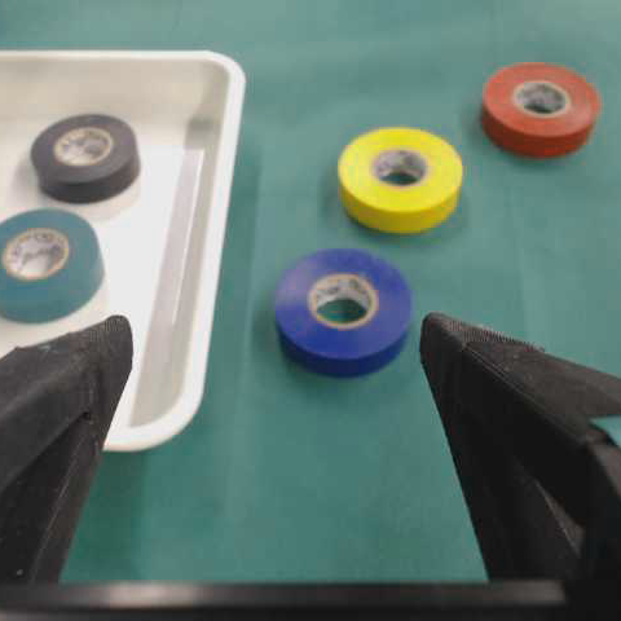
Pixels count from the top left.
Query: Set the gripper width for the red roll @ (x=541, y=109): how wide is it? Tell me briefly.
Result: Roughly 0.073m.
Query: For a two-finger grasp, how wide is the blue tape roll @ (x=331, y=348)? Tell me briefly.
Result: 0.072m wide.
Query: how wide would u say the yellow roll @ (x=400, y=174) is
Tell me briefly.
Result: Roughly 0.073m.
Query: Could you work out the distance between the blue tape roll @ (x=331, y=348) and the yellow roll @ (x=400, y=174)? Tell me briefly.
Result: Just about 0.155m.
